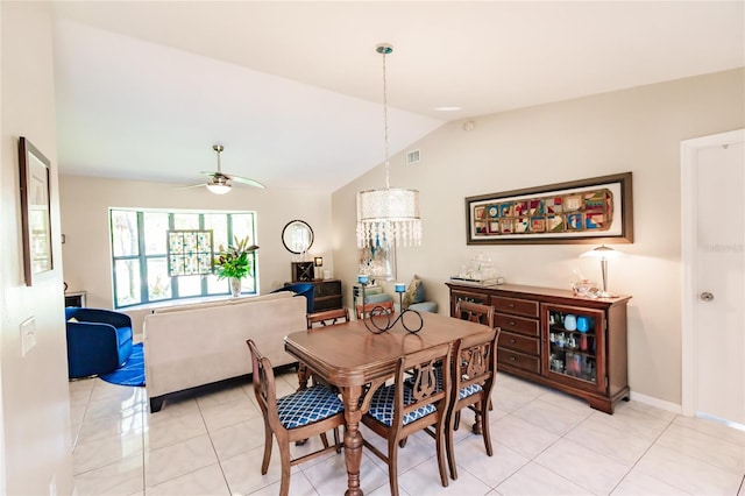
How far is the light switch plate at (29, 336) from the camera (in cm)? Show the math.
Endpoints: (27, 318), (27, 353)
Physical span ≈ 13.7 cm
Span in the image = 353 - 318 = 35 px
Focal length ≈ 350 px
Depth = focal length · physical span / span in the image = 350 · 13.7 / 35 = 137.0 cm
